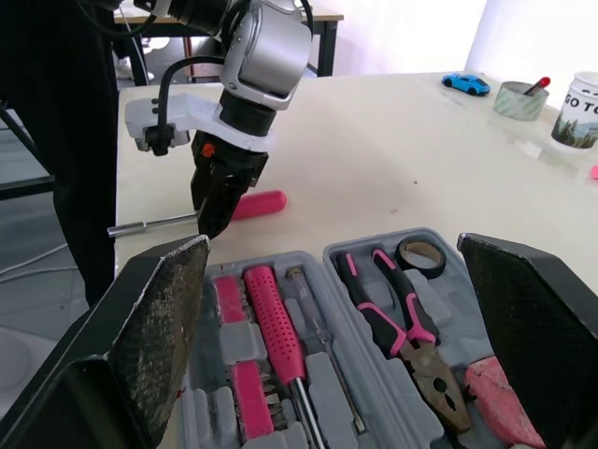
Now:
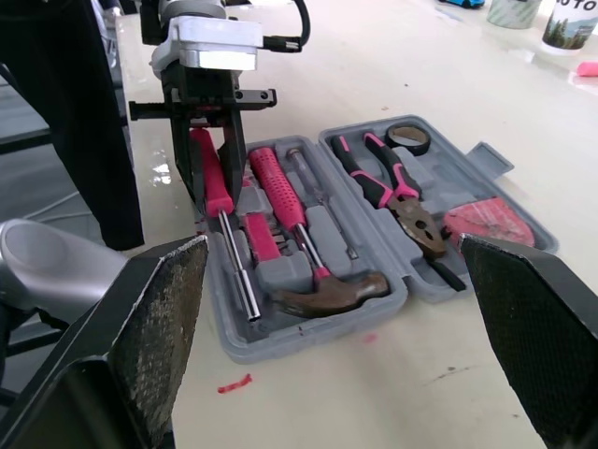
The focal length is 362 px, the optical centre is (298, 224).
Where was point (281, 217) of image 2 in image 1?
[277, 367]
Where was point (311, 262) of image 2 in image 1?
[310, 440]
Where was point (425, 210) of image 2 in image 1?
[444, 361]
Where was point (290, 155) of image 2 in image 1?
[290, 276]
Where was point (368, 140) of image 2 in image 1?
[377, 258]
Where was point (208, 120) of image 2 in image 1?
hidden
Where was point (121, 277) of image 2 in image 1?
on the gripper
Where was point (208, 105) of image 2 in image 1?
hidden
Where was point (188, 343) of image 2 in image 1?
on the gripper
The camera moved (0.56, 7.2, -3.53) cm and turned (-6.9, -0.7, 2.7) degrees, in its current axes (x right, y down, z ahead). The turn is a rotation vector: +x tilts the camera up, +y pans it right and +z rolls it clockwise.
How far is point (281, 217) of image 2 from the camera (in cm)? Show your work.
Match in image 1: (277, 367)
Lens distortion: small
Corrected for the turn = (277, 367) rotated by (6.9, 0.7, -2.7) degrees = (288, 319)
Shift in y = 319 - 217 = 102 px
Pixels from centre = 319 - 224 = 95 px
Depth = (focal length * move down - pixels from centre * move ahead) / shift = (362 * 7.2 - 95 * (-3.53)) / 102 = (2606.4 - (-335.35)) / 102 = 2941.75 / 102 = 28.8 cm
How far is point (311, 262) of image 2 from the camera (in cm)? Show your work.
Match in image 1: (310, 440)
Lens distortion: small
Corrected for the turn = (310, 440) rotated by (6.9, 0.7, -2.7) degrees = (322, 384)
Shift in y = 384 - 262 = 122 px
Pixels from centre = 384 - 224 = 160 px
Depth = (focal length * move down - pixels from centre * move ahead) / shift = (362 * 7.2 - 160 * (-3.53)) / 122 = (2606.4 - (-564.8)) / 122 = 3171.2 / 122 = 26.0 cm
